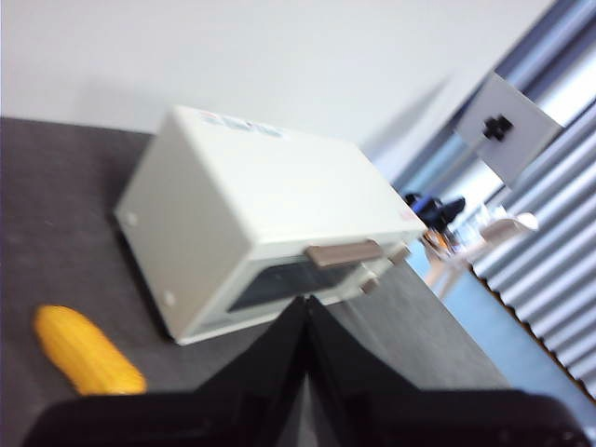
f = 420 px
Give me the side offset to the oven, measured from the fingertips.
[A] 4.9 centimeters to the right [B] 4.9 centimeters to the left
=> B
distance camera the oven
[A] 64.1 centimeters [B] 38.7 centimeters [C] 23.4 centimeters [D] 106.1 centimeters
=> B
